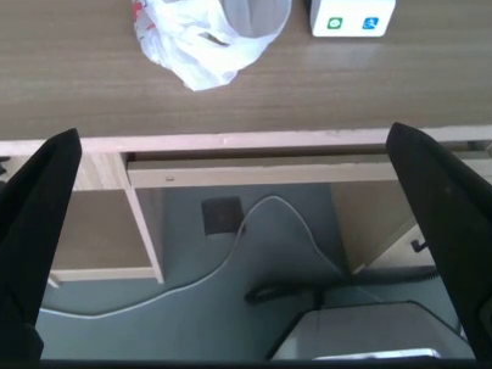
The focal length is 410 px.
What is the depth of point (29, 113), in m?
0.453
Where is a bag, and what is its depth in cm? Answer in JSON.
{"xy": [179, 27], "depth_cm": 37.5}
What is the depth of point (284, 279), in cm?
104.1
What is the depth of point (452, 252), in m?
0.096
